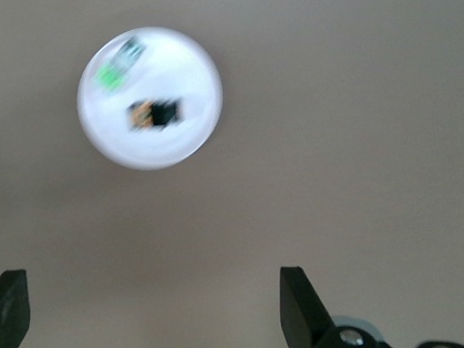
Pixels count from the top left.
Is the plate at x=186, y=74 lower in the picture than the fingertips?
no
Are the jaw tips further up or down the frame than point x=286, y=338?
up
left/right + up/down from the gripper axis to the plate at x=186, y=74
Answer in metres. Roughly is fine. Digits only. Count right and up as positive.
0.02, 0.07
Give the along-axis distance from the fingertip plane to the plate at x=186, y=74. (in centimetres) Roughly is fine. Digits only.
42
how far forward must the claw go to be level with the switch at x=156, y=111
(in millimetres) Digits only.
424
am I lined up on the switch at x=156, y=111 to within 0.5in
no
